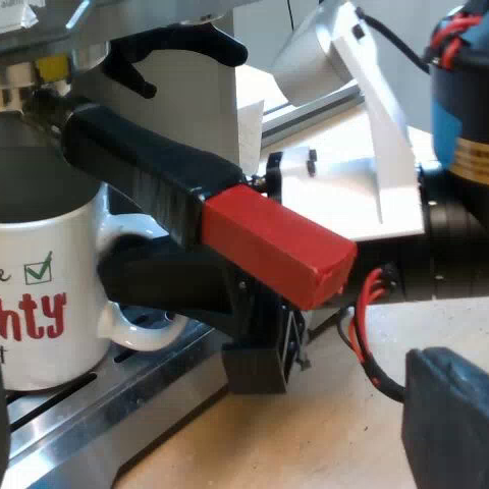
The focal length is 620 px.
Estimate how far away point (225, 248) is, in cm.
19.3
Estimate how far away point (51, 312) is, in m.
0.286
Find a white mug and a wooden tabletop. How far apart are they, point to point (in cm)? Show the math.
White mug: pixel (12, 275), depth ≈ 27.0 cm
Wooden tabletop: pixel (318, 428), depth ≈ 36.4 cm
Offset across the image ≈ 17.8 cm
Depth offset = 36.4 - 27.0 = 9.4 cm
Total distance = √(offset across the image² + depth offset²) = √(17.8² + 9.4²) = 20.1 cm
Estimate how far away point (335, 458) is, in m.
0.348
